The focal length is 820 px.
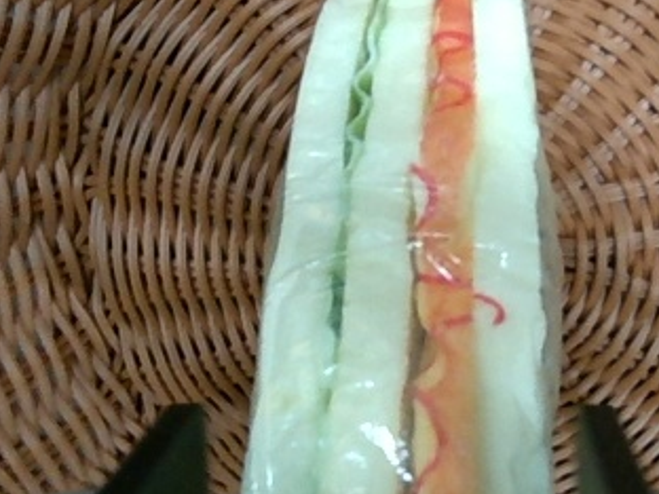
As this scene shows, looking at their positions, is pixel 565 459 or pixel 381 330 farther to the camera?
pixel 565 459

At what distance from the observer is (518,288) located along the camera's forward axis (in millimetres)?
141

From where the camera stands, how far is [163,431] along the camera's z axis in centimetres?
14.9

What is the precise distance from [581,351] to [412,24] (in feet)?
0.353

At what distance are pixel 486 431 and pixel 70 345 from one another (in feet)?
0.485

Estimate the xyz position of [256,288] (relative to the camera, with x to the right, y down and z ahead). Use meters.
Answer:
(-0.019, 0.011, 0.236)

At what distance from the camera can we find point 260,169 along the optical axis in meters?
0.229

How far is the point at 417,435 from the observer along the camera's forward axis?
13.4 cm

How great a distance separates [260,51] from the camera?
21.9 centimetres

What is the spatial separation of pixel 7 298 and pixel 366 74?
124mm

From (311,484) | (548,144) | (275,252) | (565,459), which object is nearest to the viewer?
(311,484)

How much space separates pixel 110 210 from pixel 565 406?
13.9cm

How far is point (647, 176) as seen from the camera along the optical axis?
0.206m

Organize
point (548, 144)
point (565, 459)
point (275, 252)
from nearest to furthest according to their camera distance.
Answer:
point (275, 252)
point (548, 144)
point (565, 459)

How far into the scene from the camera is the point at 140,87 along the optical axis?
229mm

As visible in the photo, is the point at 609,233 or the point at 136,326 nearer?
the point at 609,233

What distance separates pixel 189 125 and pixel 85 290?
2.33 inches

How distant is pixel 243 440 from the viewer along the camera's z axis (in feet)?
0.817

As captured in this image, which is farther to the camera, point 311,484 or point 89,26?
point 89,26

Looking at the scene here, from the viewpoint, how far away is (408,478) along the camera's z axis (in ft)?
0.434

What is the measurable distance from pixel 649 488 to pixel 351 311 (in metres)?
0.055

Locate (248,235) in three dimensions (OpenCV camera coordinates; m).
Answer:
(-0.022, -0.004, 0.234)

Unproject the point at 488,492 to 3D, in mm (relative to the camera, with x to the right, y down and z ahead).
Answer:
(26, 39, 132)
